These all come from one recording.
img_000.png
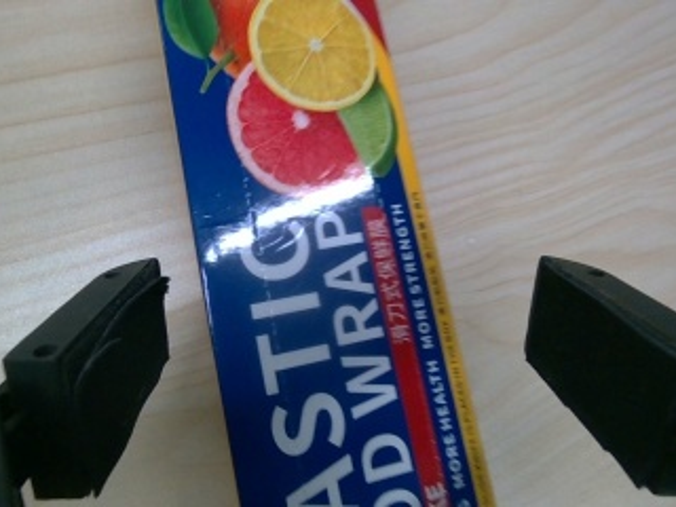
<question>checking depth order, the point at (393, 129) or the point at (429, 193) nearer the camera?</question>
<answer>point at (393, 129)</answer>
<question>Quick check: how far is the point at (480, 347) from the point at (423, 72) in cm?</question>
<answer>10.1</answer>
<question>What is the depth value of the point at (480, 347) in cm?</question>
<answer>16.1</answer>
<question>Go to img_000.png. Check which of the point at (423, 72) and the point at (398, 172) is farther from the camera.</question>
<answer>point at (423, 72)</answer>
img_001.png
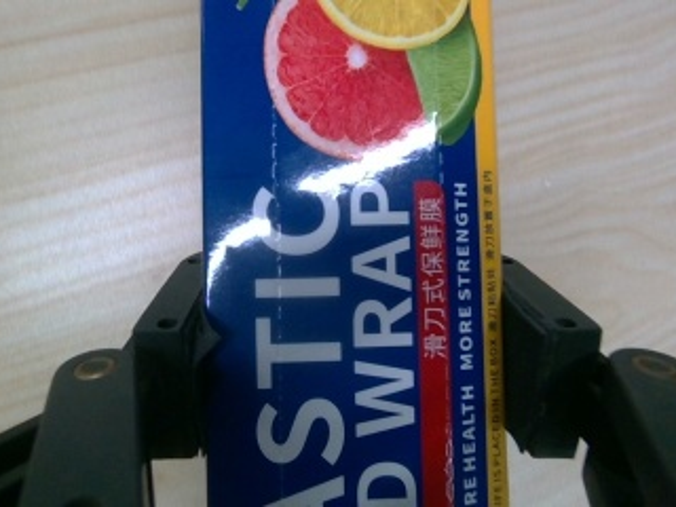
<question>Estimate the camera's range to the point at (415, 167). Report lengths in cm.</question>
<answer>8.4</answer>
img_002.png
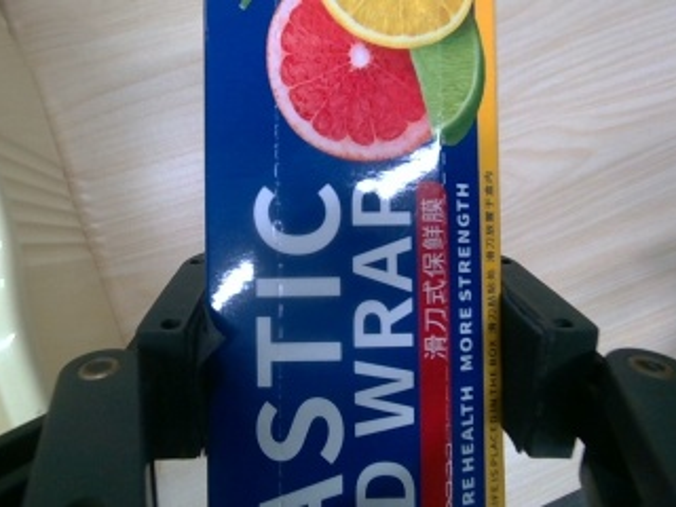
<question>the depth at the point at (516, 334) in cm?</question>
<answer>8.2</answer>
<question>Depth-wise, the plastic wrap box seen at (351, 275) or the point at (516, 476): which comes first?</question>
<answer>plastic wrap box seen at (351, 275)</answer>
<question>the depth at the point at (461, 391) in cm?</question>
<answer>8.4</answer>
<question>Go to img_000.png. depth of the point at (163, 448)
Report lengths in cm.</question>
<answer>12.4</answer>
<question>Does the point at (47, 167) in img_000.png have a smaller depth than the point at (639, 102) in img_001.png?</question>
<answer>Yes.</answer>
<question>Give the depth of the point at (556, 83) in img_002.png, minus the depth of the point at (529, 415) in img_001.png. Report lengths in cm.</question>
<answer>25.4</answer>
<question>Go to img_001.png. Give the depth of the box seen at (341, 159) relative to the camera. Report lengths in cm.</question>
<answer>8.2</answer>
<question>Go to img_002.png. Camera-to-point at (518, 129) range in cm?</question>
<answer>32.9</answer>
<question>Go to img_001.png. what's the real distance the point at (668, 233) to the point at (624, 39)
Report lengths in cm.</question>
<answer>6.4</answer>
